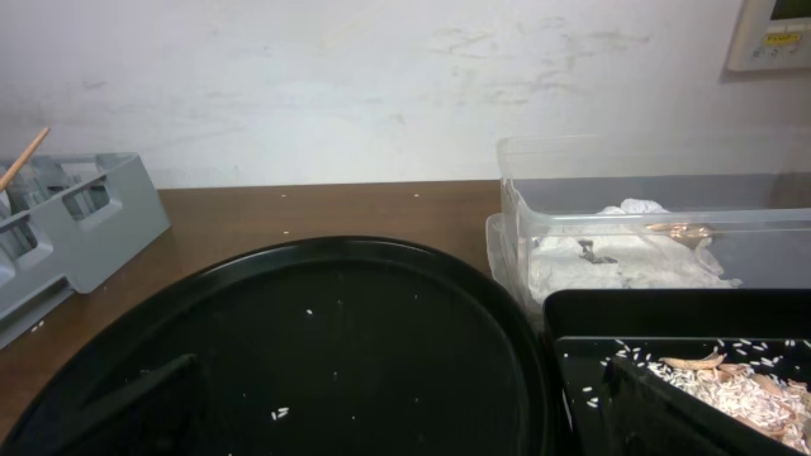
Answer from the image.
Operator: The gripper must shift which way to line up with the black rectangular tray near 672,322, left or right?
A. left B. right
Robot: B
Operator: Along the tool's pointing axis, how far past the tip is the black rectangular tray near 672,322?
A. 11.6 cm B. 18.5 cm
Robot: B
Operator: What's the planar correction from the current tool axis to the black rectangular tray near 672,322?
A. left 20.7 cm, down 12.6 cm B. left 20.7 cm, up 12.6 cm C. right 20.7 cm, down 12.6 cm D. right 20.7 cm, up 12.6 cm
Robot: C
